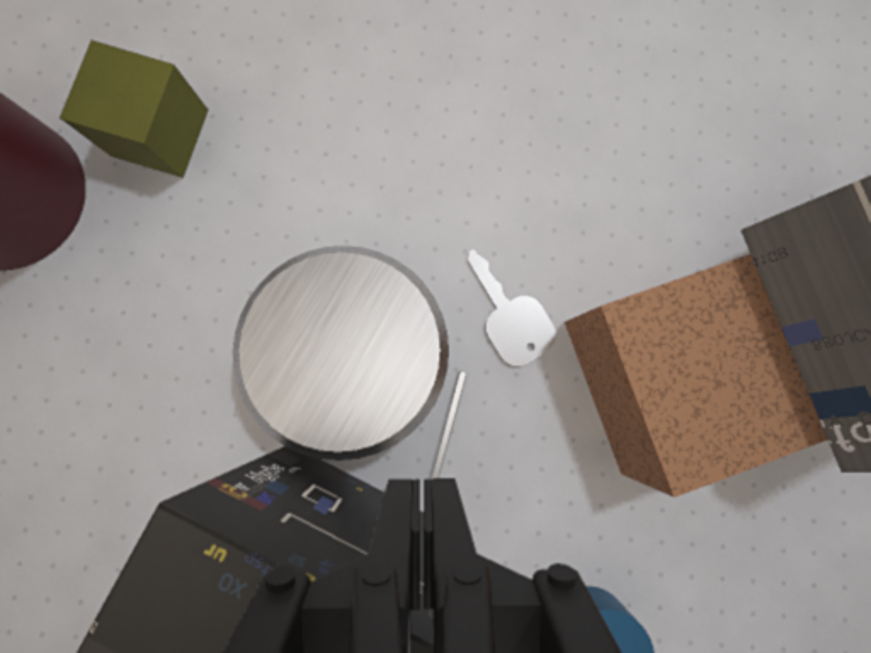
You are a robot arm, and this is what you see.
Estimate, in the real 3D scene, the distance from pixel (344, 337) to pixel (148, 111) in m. approx. 0.121 metres
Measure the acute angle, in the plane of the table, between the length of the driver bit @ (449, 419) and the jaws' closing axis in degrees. approx. 74°
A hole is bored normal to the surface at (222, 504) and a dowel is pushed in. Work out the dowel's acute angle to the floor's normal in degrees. approx. 90°
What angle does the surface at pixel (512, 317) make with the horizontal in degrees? approx. 0°
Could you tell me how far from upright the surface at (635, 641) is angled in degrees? approx. 90°
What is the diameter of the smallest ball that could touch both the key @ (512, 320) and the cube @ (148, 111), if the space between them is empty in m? approx. 0.138 metres
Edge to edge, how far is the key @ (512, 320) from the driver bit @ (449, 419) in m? approx. 0.017 metres
